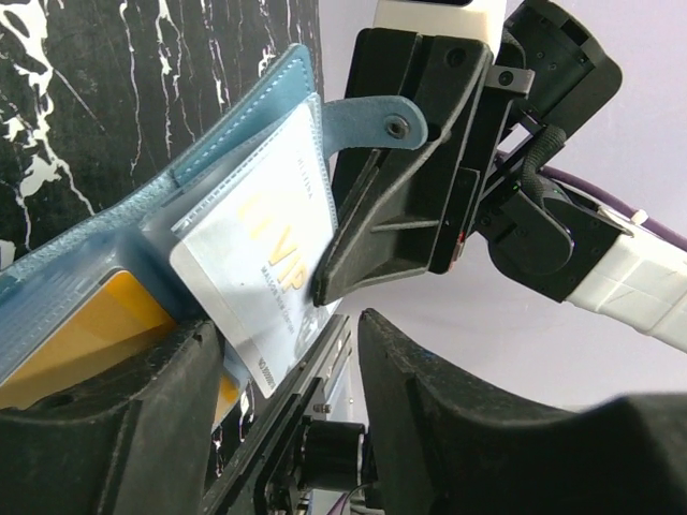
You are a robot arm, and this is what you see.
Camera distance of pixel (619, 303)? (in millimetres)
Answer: 304 mm
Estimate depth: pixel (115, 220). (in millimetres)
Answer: 100 mm
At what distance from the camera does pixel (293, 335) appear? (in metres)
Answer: 0.161 m
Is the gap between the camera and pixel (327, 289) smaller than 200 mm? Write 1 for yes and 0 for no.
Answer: 1
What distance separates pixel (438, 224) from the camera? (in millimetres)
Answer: 215 mm
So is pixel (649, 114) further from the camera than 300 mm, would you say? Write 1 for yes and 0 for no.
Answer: 1
